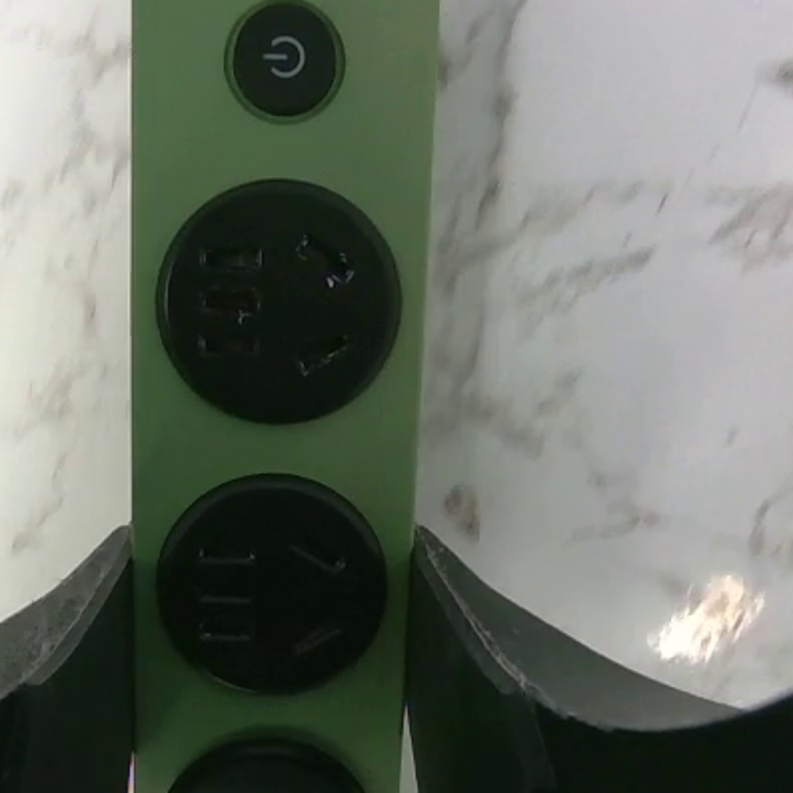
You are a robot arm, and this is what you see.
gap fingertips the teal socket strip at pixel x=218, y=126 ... 2.9 inches.
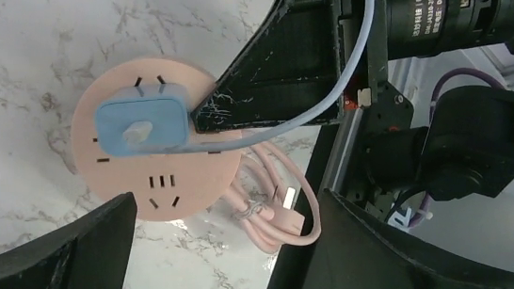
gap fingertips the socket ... 3.2 inches.
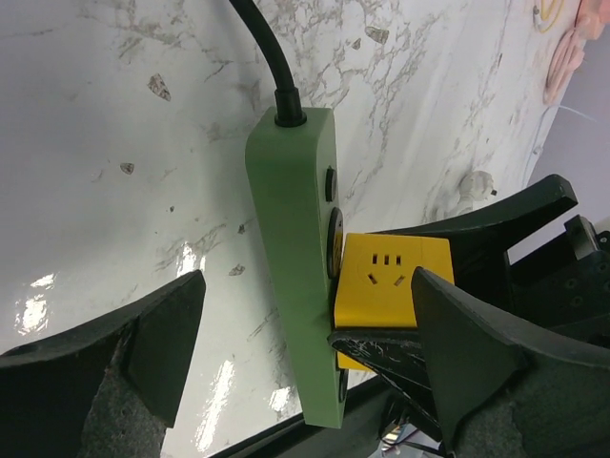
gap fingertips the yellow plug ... 2.5 inches.
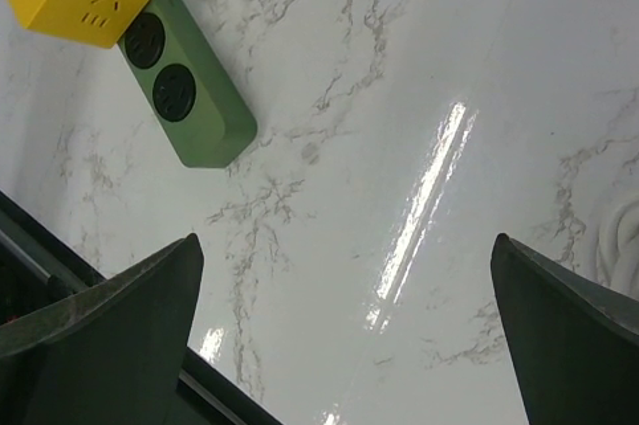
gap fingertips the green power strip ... 7.8 inches.
